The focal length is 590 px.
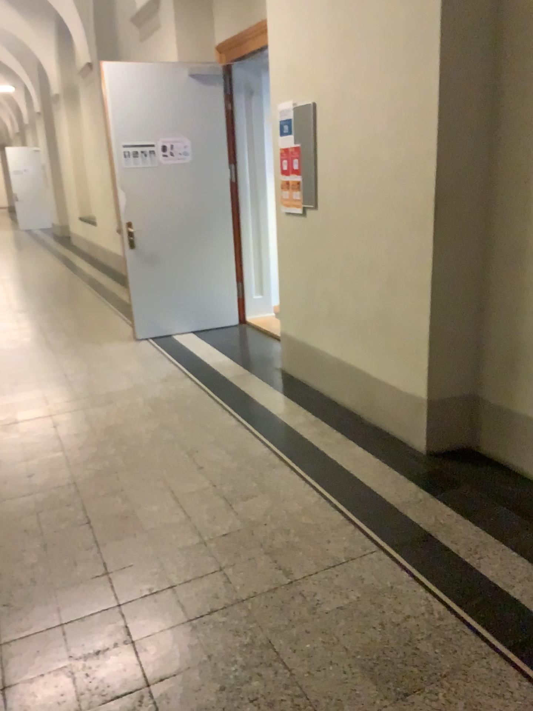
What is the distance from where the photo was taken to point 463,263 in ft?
9.41

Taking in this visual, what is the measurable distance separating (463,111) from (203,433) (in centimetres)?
217

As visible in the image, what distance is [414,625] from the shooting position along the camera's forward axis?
1.98 m

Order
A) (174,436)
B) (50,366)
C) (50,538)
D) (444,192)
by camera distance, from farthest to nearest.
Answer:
(50,366) > (174,436) > (444,192) > (50,538)

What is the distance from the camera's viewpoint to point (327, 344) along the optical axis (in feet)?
12.7

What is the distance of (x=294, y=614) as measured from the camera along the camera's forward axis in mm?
2053

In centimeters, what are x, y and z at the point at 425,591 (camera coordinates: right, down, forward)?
(57, 87, 213)

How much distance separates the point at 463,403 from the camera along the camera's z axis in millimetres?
3102

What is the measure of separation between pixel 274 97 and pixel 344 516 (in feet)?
9.10

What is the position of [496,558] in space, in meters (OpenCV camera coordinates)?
(0.89, 0.81, 2.28)

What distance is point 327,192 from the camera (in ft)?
11.8

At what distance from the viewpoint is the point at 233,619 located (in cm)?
204

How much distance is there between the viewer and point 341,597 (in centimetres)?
212

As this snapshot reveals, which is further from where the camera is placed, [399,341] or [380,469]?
[399,341]

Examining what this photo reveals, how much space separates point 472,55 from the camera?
2.61 m

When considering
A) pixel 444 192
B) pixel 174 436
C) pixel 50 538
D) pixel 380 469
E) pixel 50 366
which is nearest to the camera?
pixel 50 538

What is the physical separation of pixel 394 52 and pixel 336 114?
57 cm

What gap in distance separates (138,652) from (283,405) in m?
2.07

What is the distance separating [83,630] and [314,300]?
2.49m

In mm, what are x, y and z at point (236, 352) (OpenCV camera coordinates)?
(-243, 42, 4926)

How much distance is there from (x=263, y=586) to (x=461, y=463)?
1.33 metres

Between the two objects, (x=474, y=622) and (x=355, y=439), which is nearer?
(x=474, y=622)

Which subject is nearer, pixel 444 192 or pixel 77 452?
pixel 444 192
